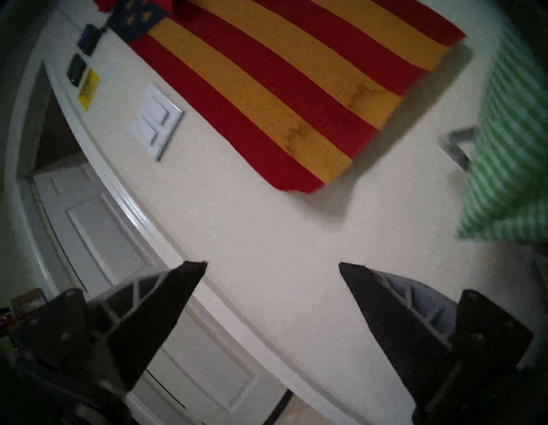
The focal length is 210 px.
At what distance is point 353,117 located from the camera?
261mm

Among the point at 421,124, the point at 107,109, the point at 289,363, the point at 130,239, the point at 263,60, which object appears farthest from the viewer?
the point at 130,239

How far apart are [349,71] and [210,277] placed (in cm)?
40.9

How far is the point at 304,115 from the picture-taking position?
0.928ft

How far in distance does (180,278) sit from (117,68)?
580mm

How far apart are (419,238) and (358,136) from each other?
16.0 cm

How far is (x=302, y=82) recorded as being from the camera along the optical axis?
27.9 cm

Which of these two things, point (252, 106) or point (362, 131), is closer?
point (362, 131)

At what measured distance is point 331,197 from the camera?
11.71 inches

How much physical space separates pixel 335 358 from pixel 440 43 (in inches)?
19.70

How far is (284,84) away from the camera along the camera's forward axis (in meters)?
0.29

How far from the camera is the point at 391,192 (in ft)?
0.88

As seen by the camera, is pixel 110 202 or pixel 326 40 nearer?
pixel 326 40

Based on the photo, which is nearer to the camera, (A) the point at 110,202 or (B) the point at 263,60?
(B) the point at 263,60

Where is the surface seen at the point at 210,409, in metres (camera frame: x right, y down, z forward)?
(-0.286, 0.910, 0.794)

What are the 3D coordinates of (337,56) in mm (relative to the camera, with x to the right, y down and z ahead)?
(89, -211, 259)

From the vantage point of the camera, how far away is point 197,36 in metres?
0.32

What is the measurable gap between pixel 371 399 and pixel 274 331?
9.13 inches

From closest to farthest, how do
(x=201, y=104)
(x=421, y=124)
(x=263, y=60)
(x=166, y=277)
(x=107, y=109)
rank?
(x=166, y=277) < (x=421, y=124) < (x=263, y=60) < (x=201, y=104) < (x=107, y=109)

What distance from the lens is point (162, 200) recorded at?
405 millimetres

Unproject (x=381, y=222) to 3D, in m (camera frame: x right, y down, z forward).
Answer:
(0.151, 0.015, 0.279)

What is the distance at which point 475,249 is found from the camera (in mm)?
239

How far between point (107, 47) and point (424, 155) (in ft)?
2.40
